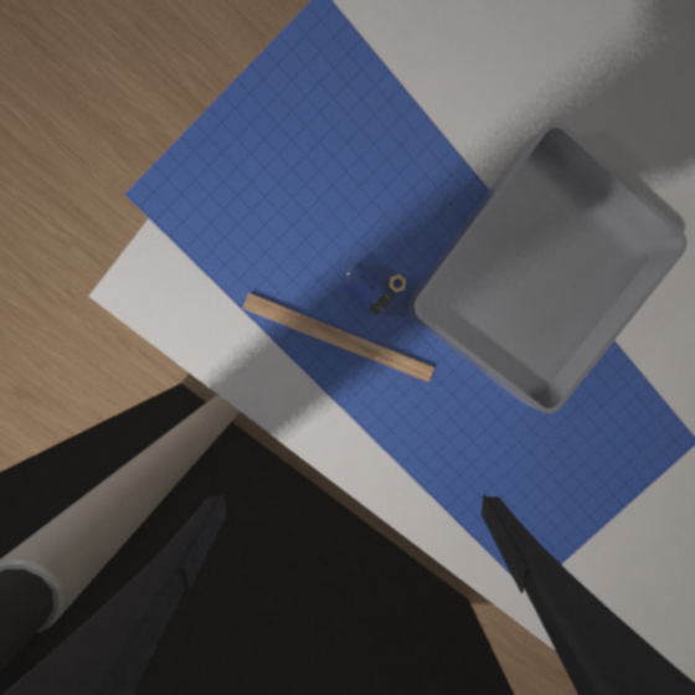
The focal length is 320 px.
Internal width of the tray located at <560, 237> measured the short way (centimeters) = 18.1
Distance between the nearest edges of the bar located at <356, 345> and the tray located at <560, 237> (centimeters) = 2.8
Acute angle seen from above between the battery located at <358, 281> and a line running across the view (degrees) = 45
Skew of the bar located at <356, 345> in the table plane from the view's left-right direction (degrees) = 22
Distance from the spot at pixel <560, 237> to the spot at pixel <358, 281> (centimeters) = 22.4
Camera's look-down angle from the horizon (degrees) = 83
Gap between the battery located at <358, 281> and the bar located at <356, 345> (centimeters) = 2.9
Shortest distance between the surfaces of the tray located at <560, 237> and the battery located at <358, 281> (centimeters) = 1.8
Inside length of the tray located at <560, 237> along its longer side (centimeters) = 21.5
